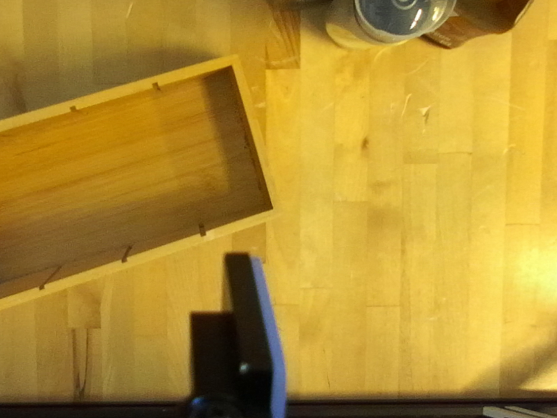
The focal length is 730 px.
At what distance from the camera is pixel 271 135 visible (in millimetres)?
609

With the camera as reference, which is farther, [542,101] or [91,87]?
[542,101]

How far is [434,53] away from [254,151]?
0.574ft

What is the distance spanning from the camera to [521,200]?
0.64 m

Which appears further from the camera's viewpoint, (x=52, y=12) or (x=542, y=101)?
(x=542, y=101)

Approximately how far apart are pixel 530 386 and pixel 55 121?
459 millimetres

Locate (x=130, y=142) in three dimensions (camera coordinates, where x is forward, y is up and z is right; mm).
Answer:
(586, 54, -121)

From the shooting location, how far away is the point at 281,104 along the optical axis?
60.8cm

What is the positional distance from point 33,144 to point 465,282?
37.8 cm

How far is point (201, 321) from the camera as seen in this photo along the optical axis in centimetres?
13.4

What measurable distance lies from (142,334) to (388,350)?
20.9cm

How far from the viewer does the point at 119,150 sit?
585 millimetres

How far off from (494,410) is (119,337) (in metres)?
0.32

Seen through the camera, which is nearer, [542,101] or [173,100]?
[173,100]

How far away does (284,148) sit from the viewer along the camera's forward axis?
2.006 feet

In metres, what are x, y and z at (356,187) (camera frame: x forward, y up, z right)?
(0.622, 0.017, 0.062)

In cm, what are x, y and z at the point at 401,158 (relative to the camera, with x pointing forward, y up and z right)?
(62.5, 4.1, 9.8)

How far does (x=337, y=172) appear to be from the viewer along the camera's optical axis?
61.9 cm

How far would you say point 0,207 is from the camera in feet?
1.89

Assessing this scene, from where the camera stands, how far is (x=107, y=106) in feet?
1.89

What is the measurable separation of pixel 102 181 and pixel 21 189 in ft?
0.22
